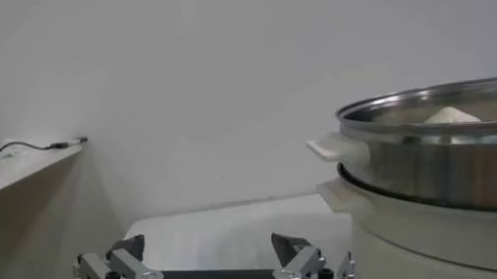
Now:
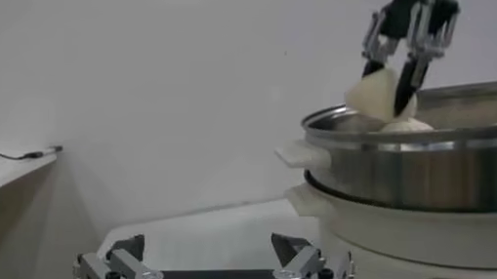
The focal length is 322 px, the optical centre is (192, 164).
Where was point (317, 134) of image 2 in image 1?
[354, 125]
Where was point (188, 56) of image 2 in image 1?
[215, 46]
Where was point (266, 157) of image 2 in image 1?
[293, 151]
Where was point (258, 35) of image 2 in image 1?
[288, 24]
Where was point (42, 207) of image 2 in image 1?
[67, 197]
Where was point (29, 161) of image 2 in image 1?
[55, 151]
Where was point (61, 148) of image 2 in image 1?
[86, 139]
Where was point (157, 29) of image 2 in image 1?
[184, 19]
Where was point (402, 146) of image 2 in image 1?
[452, 139]
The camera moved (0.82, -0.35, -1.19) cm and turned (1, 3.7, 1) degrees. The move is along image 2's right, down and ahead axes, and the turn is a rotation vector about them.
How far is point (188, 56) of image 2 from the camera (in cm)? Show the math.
Match in image 1: (215, 46)
Lens distortion: small
Corrected for the turn = (215, 46) rotated by (-1, -3.7, -1) degrees = (192, 52)
Disparity in x = 192 − 188 = 4 px, too small to triangulate
Depth by eye ≈ 69.0 cm
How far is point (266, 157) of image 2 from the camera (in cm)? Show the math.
Match in image 1: (293, 151)
Lens distortion: small
Corrected for the turn = (293, 151) rotated by (-1, -3.7, -1) degrees = (270, 155)
Disparity in x = 270 − 266 = 4 px, too small to triangulate
Depth by eye ≈ 73.9 cm
